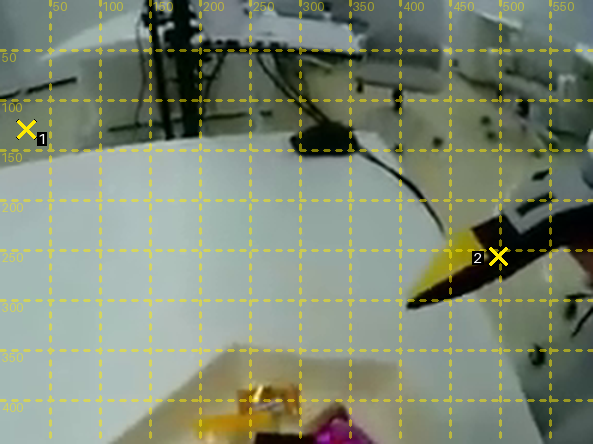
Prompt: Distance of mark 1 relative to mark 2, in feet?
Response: 12.3

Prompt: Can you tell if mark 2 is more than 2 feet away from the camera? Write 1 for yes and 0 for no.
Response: 0

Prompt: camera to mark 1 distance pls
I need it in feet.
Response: 10.1

